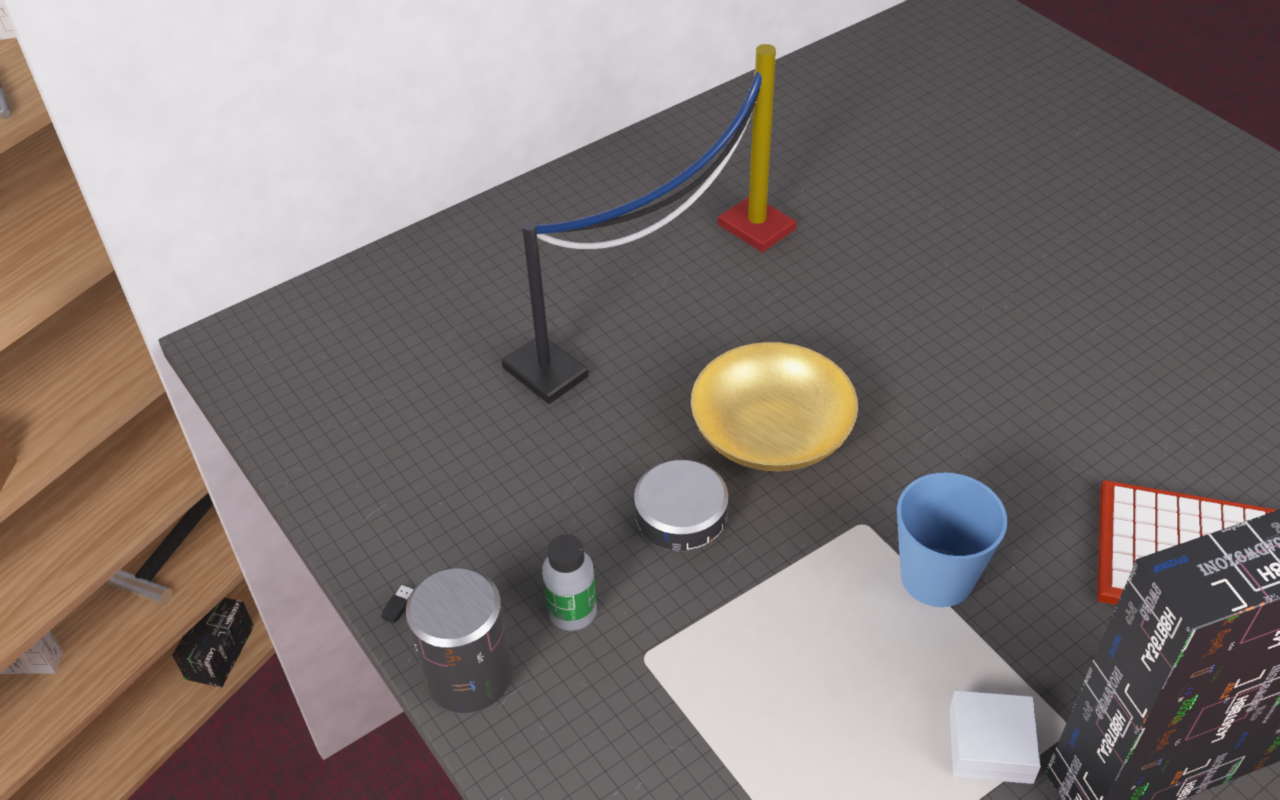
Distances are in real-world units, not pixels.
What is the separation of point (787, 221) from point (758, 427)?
0.297 metres

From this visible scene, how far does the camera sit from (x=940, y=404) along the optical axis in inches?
52.08

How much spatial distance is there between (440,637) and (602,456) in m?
0.313

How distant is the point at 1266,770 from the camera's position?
1.055m

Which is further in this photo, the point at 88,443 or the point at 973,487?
the point at 88,443

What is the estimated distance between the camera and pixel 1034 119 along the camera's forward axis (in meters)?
1.631

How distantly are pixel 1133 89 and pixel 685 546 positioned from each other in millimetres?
901

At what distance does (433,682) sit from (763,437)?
40.5 centimetres

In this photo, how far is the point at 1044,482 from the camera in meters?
1.254

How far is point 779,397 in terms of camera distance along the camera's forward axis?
4.359 ft

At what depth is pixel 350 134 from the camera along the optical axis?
1.402m

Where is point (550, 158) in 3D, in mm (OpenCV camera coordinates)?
(-106, -287, 1596)

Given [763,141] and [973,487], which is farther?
[763,141]

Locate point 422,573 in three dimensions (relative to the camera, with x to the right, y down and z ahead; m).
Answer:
(-0.195, 0.155, 1.202)

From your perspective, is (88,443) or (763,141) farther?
(88,443)

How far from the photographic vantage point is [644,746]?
3.551 ft

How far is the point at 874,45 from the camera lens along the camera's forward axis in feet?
5.729
